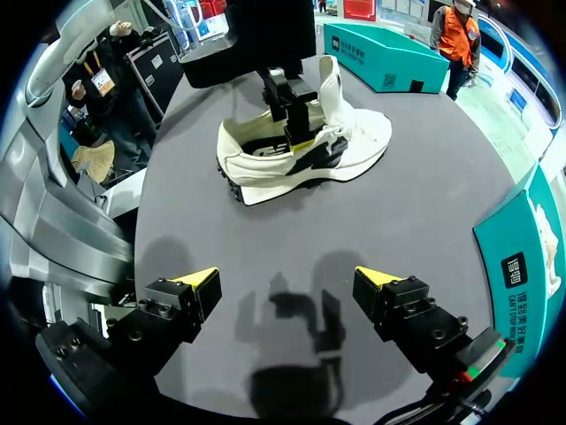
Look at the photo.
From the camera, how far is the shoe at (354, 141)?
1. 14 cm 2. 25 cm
2
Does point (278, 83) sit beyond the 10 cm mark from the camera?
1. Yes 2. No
1
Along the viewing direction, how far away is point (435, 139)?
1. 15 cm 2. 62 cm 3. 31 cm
3
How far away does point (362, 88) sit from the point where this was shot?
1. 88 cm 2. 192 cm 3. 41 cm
3
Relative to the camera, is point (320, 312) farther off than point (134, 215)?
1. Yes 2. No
2
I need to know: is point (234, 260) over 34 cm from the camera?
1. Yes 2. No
2
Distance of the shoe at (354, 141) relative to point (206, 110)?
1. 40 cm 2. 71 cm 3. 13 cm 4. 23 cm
1
